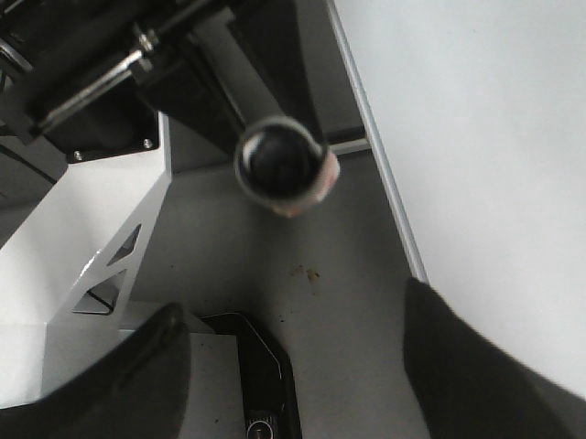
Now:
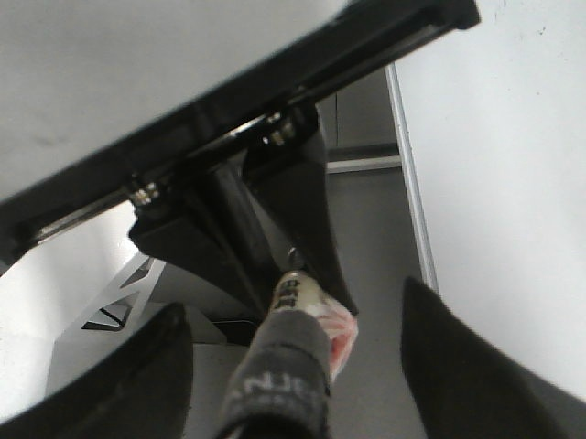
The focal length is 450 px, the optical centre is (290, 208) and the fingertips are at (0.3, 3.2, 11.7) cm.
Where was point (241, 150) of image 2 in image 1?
[223, 7]
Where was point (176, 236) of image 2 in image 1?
[177, 83]
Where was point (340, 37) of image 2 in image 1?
out of view
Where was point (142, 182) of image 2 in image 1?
[143, 27]
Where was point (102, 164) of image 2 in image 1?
[104, 13]
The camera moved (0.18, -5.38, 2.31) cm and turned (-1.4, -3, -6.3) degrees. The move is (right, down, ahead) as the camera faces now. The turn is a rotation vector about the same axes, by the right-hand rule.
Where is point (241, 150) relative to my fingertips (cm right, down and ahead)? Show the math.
Same point in image 1: (223, 7)
Lens distortion: small
Corrected for the turn = (223, 7) rotated by (1.4, 3, 6.3) degrees = (269, -10)
Shift in y = -10 - 150 = -160 px
Pixels from centre = -10 - 208 = -218 px
Depth = (focal length · move down - pixels from centre · move ahead) / shift = (450 · (-5.38) - (-218) · 2.31) / (-160) = (-2421 - (-503.58)) / (-160) = -1917.42 / (-160) = 12.0 cm
Right of the camera = (x - centre x) · depth / focal length = (241 - 290) · 12.0 / 450 = -1.3 cm
Down from the camera = (y - centre y) · depth / focal length = (150 - 208) · 12.0 / 450 = -1.5 cm
Offset = (right, down, depth) - fingertips = (-1.3, -1.5, 12.0) - (0.3, 3.2, 11.7) = (-1.6, -4.7, 0.3) cm
Is that point where the fingertips would close? no
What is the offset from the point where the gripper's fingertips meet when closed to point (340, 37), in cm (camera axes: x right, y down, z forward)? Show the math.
Same point in image 1: out of view, so can't triangulate
Depth by eye ≈ 10.1 cm
Right of the camera = (x - centre x) · depth / focal length = (340 - 290) · 10.1 / 450 = 1.1 cm
Down from the camera = (y - centre y) · depth / focal length = (37 - 208) · 10.1 / 450 = -3.8 cm
Offset = (right, down, depth) - fingertips = (1.1, -3.8, 10.1) - (0.3, 3.2, 11.7) = (0.8, -7.0, -1.6) cm
Is that point where the fingertips would close? no
